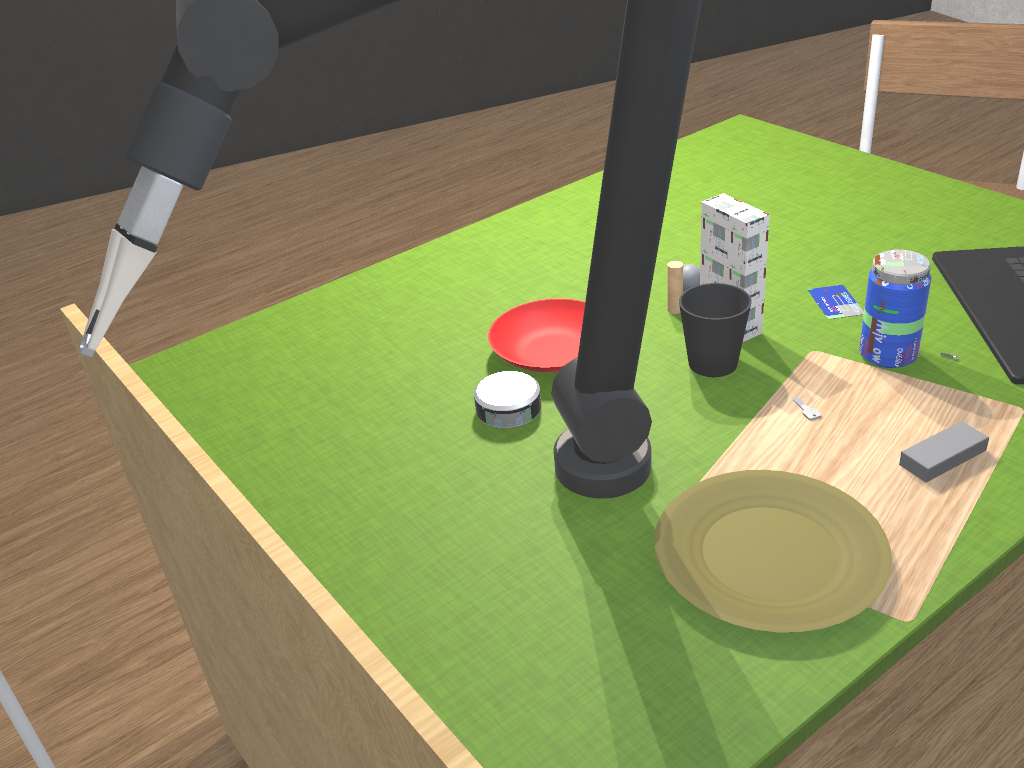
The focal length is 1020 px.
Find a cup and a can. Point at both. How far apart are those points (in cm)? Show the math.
Cup: at (714, 335), depth ≈ 129.4 cm
Can: at (507, 399), depth ≈ 128.1 cm
Gap across the image ≈ 27.5 cm
Depth gap = 129.4 − 128.1 = 1.3 cm
Straight-line distance = √(gap across the image² + depth gap²) = √(27.5² + 1.3²) = 27.5 cm
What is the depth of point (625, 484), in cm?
115.5
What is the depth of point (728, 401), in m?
1.30
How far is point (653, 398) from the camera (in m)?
1.32
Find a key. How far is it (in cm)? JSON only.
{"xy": [806, 410], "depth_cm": 126.2}
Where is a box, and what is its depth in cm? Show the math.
Pixel: (736, 251)
Opposite edges: (700, 265), (765, 269)
Apparent span = √((765 − 700)² + (269 − 265)²) = 65 px
Actual span ≈ 9.3 cm
Depth = focal length × actual span / apparent span = 1020 × 9.3 / 65 = 145.9 cm
